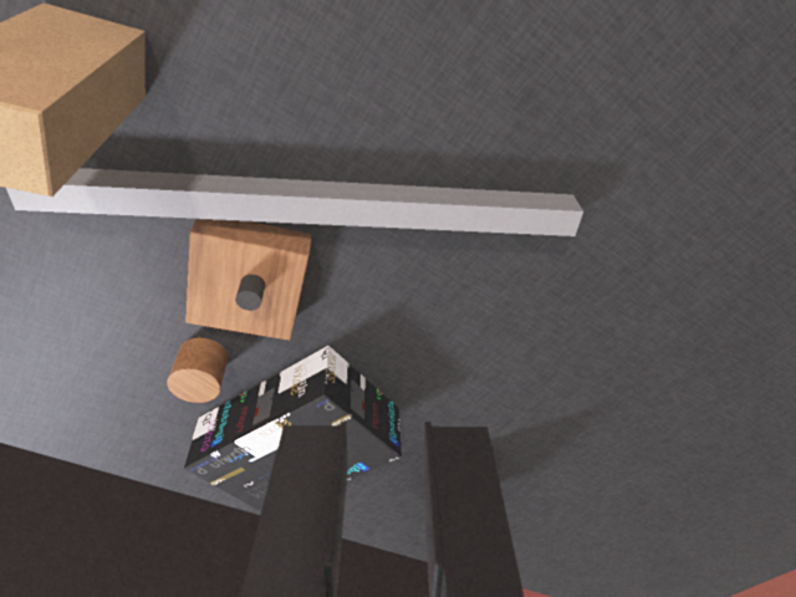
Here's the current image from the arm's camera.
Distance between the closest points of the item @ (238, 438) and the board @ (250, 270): 30 mm
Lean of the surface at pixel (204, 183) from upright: 0°
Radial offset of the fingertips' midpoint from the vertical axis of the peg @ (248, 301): 94 mm
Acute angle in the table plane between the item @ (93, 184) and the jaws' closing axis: 3°
